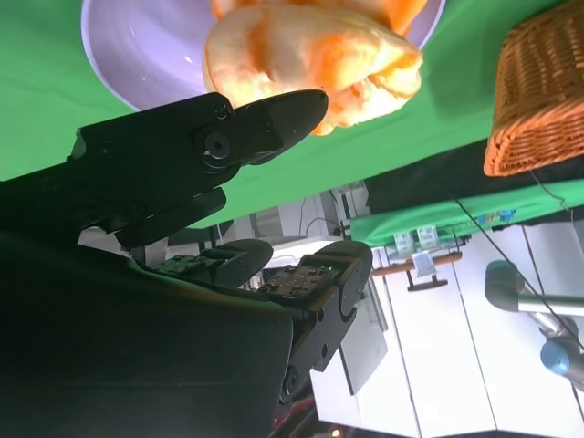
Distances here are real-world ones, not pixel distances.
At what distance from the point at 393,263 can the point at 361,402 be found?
142.1cm

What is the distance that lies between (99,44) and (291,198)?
0.45 m

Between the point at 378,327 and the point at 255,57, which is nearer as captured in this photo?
the point at 255,57

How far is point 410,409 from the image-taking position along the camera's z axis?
1.85 meters

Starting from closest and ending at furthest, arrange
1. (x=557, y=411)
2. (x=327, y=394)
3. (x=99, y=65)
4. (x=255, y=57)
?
(x=255, y=57)
(x=99, y=65)
(x=557, y=411)
(x=327, y=394)

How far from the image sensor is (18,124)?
0.827 ft

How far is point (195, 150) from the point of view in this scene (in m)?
0.08

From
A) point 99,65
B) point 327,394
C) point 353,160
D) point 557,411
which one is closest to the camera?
point 99,65

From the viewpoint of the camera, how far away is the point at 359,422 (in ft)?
6.71

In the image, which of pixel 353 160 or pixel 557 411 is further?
pixel 557 411

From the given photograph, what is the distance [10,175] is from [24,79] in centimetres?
15.3

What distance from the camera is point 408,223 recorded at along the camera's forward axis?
0.84 meters

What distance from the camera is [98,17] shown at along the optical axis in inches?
6.65

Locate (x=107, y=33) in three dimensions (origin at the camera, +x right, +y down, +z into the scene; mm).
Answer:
(-98, -95, 180)

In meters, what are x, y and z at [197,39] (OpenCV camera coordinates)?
(-0.058, -0.105, 0.207)

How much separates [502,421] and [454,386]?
25.5cm

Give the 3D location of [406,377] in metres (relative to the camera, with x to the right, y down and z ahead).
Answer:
(0.586, 0.852, 1.877)

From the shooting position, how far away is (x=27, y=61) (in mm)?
199

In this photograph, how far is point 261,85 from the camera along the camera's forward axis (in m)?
0.14

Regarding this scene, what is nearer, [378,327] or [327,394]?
[378,327]

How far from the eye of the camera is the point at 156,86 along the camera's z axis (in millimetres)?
235

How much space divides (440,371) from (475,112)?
1755mm

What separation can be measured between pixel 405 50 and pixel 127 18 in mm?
141
